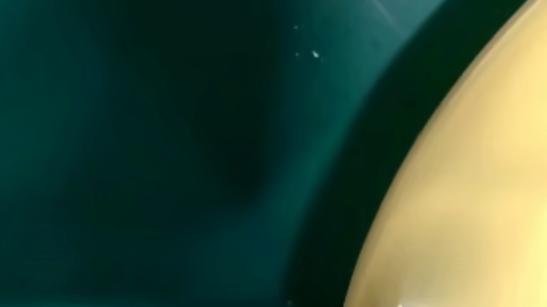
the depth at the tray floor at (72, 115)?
approx. 8.7 centimetres
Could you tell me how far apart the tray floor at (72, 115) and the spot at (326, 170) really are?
approx. 4.2 centimetres
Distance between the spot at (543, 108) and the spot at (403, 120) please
approx. 2.4 centimetres
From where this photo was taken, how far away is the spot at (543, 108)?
approx. 8.1 centimetres
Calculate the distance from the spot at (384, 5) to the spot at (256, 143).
approx. 3.0 centimetres
